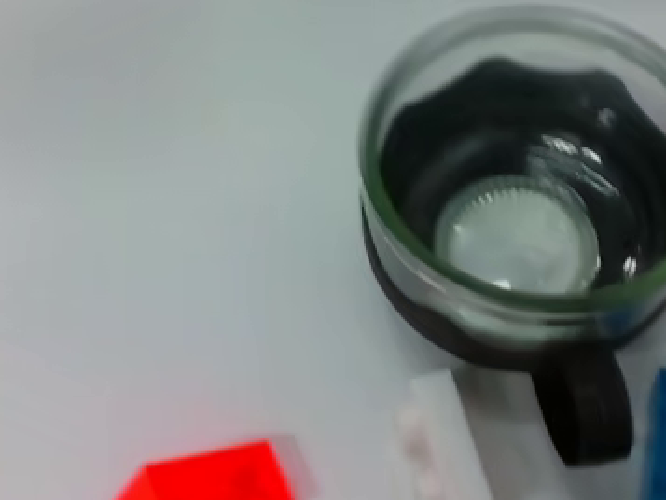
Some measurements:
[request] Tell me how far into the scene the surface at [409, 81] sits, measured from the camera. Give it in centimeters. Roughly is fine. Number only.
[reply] 26
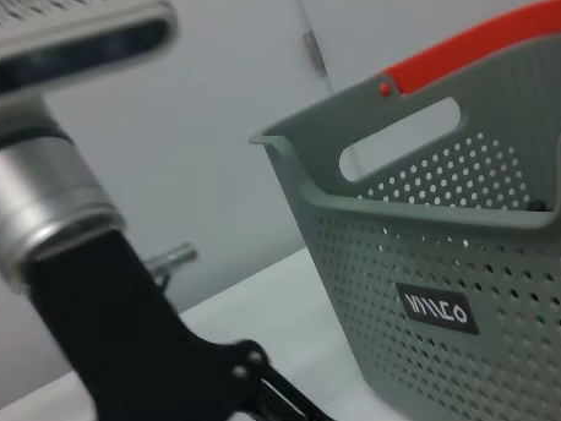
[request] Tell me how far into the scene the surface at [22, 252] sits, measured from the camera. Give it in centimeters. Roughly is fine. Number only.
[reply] 28
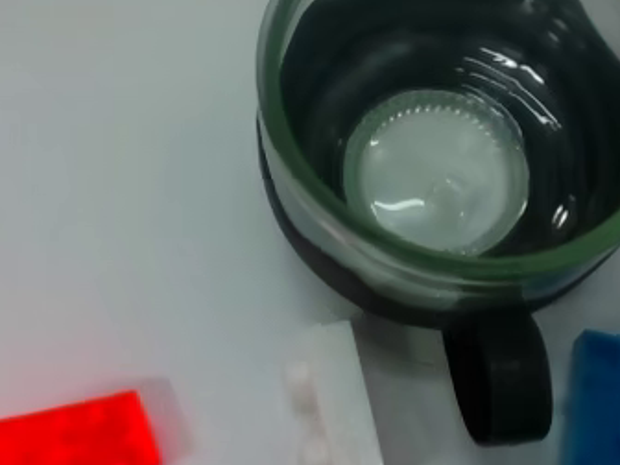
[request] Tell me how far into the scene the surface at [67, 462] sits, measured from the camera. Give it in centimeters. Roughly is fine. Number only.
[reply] 20
